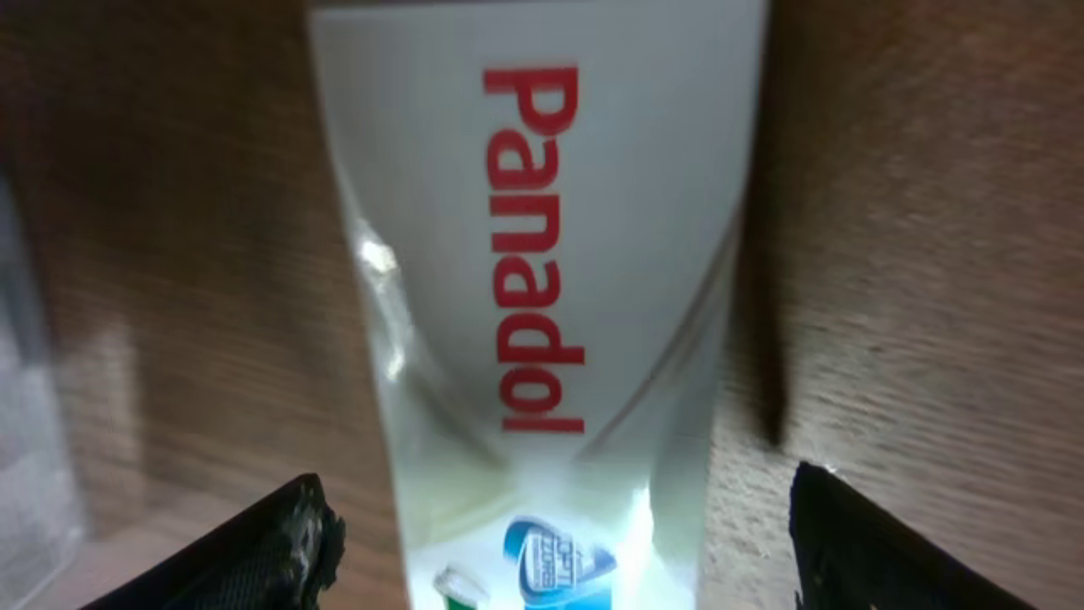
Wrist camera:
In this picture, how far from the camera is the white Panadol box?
Around 6.5 centimetres.
